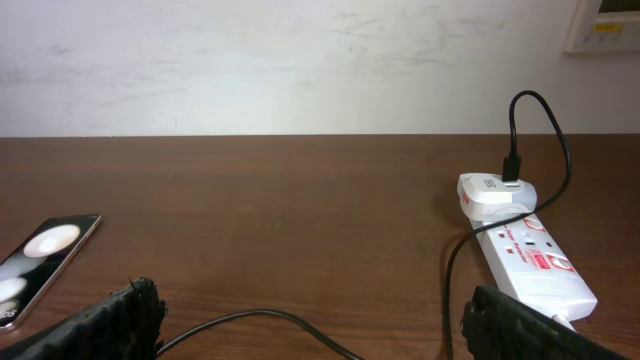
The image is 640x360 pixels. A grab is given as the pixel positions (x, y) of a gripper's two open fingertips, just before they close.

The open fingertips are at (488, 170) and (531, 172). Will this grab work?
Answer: Yes

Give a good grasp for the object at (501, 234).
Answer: [[456, 213], [544, 215]]

